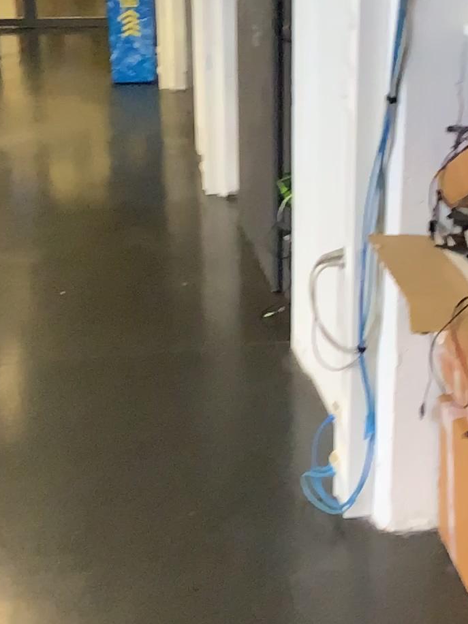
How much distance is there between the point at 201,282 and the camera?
451 cm

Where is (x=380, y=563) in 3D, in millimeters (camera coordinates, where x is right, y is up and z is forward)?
(355, -609, 2637)

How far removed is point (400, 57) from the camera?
2363 millimetres

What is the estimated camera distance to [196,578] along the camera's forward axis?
8.51 feet

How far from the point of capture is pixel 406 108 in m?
2.39

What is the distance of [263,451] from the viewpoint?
3.15 m

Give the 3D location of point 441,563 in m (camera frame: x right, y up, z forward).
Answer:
(0.50, -0.61, 2.63)

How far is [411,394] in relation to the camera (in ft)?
8.60

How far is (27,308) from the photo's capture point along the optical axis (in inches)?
167

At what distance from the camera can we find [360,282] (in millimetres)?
2577

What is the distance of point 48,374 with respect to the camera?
3686mm
